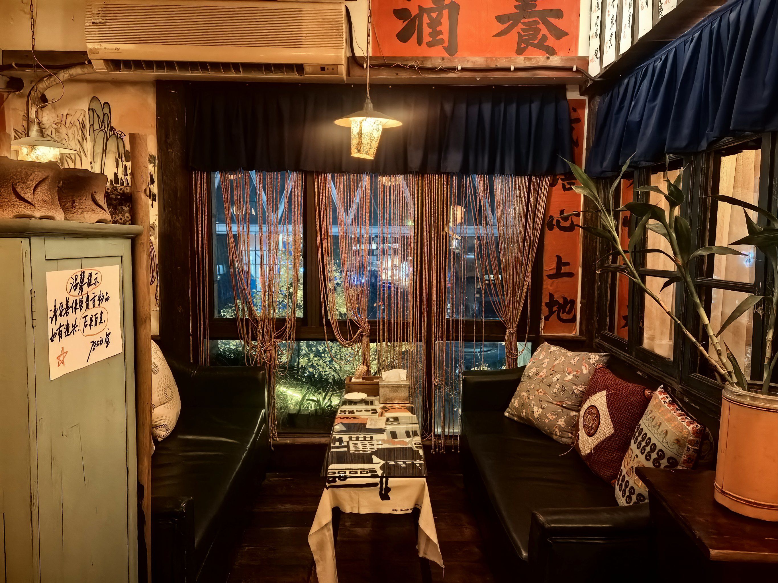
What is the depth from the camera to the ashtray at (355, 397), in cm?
328.9
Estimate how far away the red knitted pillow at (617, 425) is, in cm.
264.5
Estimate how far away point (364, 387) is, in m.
3.407
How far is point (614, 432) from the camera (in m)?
2.575
